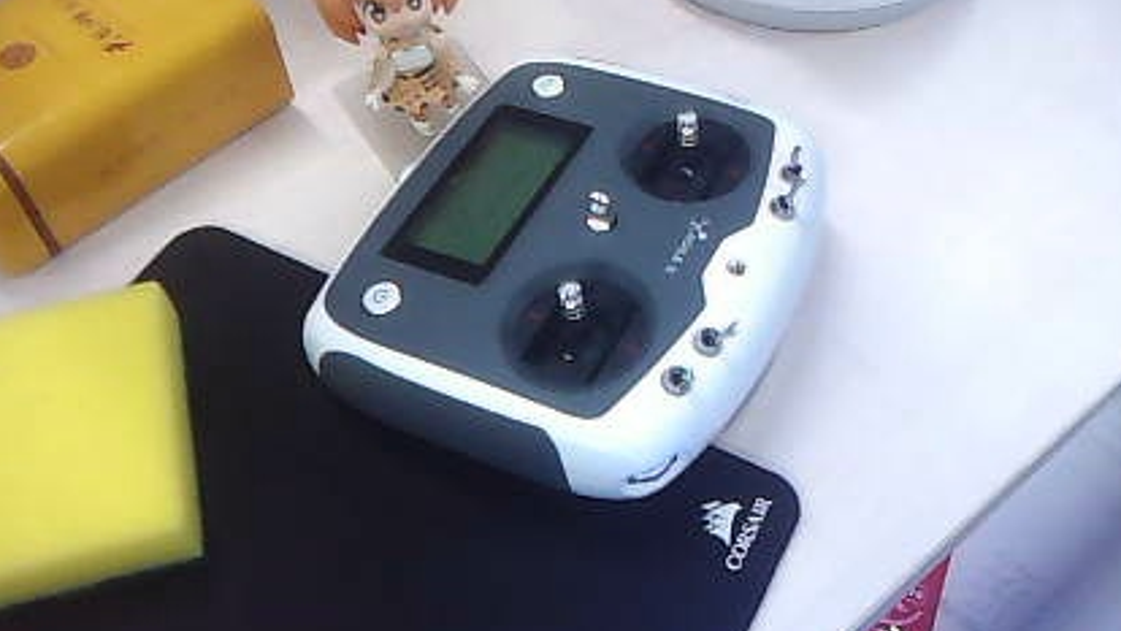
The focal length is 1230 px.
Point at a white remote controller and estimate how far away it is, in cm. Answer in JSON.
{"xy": [564, 266], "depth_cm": 43.4}
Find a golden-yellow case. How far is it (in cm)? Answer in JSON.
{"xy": [77, 88], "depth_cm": 46.5}
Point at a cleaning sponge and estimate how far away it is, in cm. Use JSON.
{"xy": [71, 437], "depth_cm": 40.6}
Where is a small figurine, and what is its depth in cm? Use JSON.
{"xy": [399, 4], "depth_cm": 47.8}
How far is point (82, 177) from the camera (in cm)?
47.4
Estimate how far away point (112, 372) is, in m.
0.421
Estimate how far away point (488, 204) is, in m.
0.457
